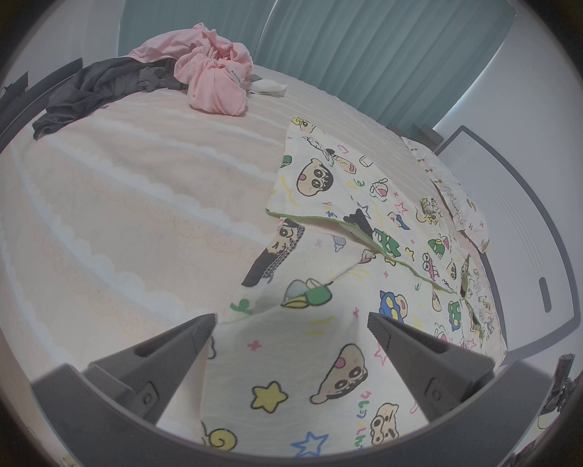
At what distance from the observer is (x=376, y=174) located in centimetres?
26.8

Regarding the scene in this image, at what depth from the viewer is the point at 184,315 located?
8.2 cm

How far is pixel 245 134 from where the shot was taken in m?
0.205

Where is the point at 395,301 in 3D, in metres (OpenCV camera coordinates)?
(0.110, 0.072, 0.147)

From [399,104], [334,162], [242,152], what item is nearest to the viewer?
[242,152]

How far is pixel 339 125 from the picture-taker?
42.0 centimetres

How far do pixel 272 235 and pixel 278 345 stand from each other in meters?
0.084

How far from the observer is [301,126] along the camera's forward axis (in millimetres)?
249

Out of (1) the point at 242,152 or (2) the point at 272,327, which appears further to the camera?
(1) the point at 242,152

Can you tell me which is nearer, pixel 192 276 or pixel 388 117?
pixel 192 276

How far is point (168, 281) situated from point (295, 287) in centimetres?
9.0

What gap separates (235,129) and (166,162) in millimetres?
119

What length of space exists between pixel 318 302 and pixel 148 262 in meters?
0.121

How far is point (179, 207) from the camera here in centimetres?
11.7

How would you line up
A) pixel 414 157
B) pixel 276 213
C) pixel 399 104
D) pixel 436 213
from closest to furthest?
pixel 276 213, pixel 436 213, pixel 414 157, pixel 399 104

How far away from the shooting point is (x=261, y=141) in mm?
209

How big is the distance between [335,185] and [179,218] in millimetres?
163

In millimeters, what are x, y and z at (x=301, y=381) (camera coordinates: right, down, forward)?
(6, 93, 79)

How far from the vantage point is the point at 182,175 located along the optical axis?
134mm

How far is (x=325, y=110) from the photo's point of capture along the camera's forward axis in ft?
1.557

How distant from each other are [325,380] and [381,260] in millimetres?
127

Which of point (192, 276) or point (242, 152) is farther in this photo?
point (242, 152)

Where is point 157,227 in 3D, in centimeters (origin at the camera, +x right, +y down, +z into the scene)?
(-10.2, -0.5, 10.2)
